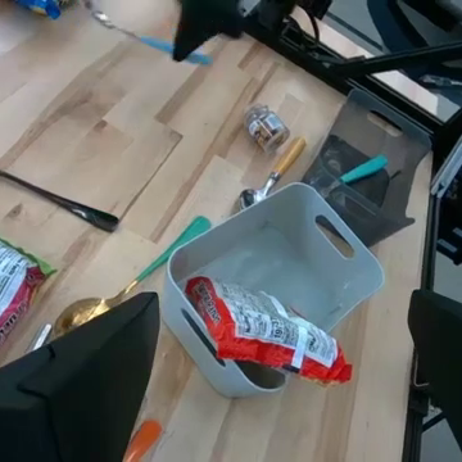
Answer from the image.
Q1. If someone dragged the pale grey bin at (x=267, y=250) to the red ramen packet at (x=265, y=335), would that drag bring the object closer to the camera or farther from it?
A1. closer

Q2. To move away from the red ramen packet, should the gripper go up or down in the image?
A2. up

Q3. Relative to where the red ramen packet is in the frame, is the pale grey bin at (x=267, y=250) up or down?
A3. up

